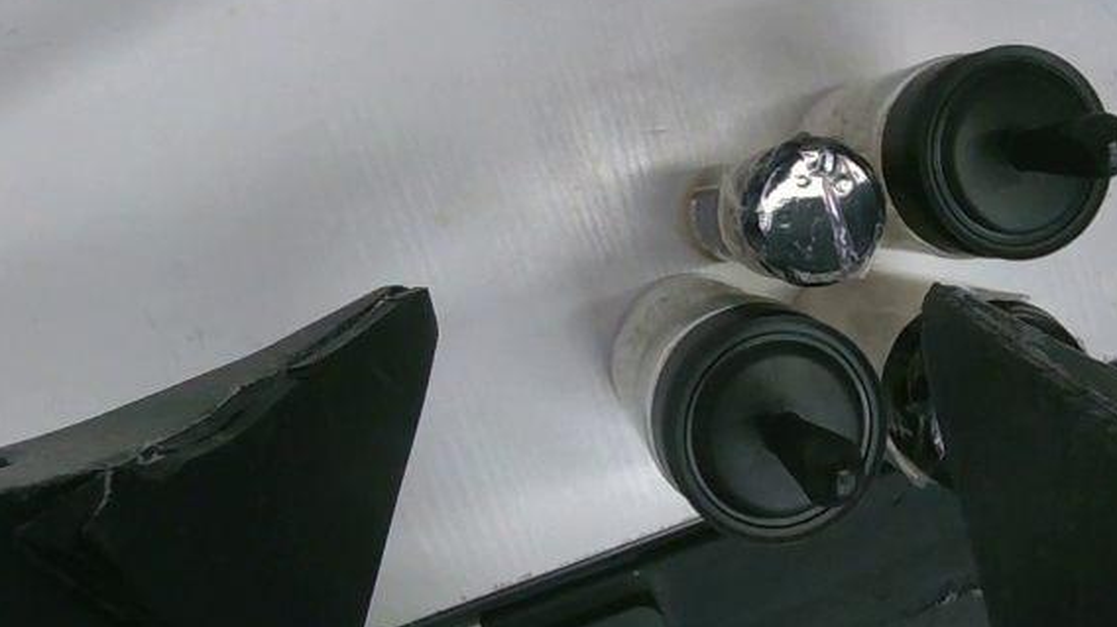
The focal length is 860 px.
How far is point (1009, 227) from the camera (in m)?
0.235
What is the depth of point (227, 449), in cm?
8.5
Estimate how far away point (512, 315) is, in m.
0.319
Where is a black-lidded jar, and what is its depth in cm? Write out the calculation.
Location: (998, 148)
Edge pixels: (946, 58), (1004, 258)
Span in pixels = sqrt((1004 - 946)^2 + (258 - 58)^2) = 208 px
Physical span ≈ 5.8 cm
Distance from the camera = focal length * physical span / span in pixels = 860 * 5.8 / 208 = 24.0 cm
